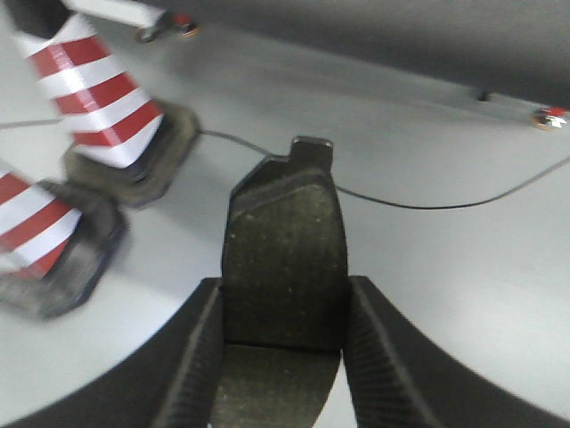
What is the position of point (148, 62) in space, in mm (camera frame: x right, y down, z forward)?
(-500, -510, 1644)

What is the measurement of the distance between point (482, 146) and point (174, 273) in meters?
0.967

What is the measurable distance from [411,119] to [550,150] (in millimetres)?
402

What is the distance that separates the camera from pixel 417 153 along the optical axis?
1.330m

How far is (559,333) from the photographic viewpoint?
41.74 inches

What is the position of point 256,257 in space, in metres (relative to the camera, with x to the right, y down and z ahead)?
(-0.007, 0.015, 0.120)

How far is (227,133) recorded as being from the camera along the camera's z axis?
1453 millimetres

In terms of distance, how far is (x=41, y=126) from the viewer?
1.566 meters

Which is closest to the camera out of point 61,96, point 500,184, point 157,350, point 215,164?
point 157,350

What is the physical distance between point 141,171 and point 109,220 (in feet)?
0.577

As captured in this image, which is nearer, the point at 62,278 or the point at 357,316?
the point at 357,316

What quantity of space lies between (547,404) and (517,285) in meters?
0.275

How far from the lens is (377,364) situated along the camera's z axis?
0.091 m

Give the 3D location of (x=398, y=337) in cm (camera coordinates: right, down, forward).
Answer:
(2.4, 2.9, 9.3)

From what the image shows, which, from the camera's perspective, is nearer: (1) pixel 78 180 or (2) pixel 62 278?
(2) pixel 62 278

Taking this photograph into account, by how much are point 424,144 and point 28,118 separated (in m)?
1.359

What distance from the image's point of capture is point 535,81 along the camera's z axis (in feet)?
1.658

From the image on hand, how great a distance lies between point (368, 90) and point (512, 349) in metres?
0.862

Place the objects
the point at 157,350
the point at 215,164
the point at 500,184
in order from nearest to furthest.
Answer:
the point at 157,350 < the point at 500,184 < the point at 215,164

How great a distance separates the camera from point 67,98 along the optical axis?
3.613ft

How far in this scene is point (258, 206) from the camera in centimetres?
11.9

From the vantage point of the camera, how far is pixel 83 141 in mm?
1249

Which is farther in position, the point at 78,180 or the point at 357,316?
the point at 78,180
